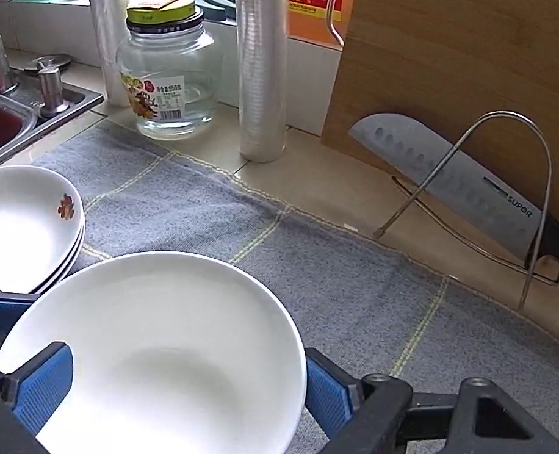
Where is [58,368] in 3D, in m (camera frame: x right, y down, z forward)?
(-0.058, 0.038, 0.107)

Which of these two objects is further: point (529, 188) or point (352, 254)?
point (352, 254)

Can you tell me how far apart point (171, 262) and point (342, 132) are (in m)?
0.26

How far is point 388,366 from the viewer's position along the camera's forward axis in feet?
0.99

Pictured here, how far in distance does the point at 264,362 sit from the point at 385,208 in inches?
12.13

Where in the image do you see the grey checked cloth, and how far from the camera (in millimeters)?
[321, 257], 375 millimeters

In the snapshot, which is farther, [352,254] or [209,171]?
[209,171]

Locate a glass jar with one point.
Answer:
(169, 74)

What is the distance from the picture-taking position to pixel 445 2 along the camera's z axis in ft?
1.00

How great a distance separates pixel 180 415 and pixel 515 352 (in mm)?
281

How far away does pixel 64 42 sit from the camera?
65.6 cm

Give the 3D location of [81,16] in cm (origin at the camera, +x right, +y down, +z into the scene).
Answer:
(-29.0, -33.2, 60.1)

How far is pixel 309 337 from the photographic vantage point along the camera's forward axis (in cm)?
31.7

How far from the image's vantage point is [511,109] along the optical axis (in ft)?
1.00

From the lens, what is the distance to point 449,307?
34.3 cm

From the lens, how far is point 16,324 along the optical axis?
0.466 feet

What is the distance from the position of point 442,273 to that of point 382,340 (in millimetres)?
91

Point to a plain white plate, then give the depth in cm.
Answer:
[163, 367], 15.6 cm

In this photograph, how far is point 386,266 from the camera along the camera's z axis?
1.207 ft

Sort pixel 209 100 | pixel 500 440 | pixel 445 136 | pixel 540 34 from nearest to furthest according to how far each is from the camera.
pixel 500 440 < pixel 540 34 < pixel 445 136 < pixel 209 100
